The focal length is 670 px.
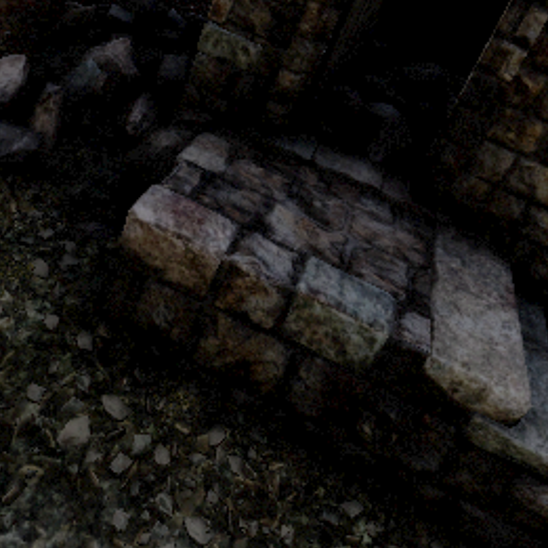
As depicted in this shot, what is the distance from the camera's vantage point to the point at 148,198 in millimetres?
5576

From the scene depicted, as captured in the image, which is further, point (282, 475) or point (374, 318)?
point (282, 475)

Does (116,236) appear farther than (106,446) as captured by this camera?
Yes

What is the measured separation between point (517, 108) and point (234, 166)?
9.40 ft

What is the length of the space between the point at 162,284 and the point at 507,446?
3002 millimetres

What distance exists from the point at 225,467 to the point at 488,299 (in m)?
2.75

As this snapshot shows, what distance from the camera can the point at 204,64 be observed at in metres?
6.97

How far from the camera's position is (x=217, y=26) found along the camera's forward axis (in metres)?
6.73

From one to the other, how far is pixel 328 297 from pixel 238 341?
0.92m

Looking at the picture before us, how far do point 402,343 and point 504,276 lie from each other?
192cm

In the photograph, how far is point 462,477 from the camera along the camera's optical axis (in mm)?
6016

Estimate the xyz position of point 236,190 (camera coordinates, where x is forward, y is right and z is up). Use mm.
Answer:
(6300, -360, 826)

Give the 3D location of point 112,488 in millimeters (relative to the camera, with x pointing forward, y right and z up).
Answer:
(5354, -1209, -1524)

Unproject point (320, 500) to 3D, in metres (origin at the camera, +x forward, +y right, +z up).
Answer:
(5.97, 0.37, -1.77)

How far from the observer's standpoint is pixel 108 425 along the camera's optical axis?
18.4 feet

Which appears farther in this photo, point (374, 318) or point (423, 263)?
point (423, 263)

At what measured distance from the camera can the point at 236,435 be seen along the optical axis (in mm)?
5957

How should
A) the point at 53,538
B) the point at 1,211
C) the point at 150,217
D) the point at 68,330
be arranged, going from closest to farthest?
the point at 53,538 < the point at 150,217 < the point at 68,330 < the point at 1,211

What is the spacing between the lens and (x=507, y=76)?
6.33 metres

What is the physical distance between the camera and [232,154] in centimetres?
679

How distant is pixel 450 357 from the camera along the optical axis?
5.49 metres

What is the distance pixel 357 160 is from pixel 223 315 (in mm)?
2836

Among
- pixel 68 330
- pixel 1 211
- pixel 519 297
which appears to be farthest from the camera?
pixel 519 297
